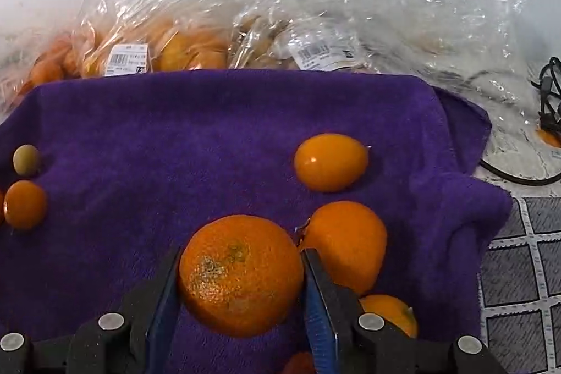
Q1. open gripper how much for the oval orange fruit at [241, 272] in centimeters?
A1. 3.8

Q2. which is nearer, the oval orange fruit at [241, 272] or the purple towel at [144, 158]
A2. oval orange fruit

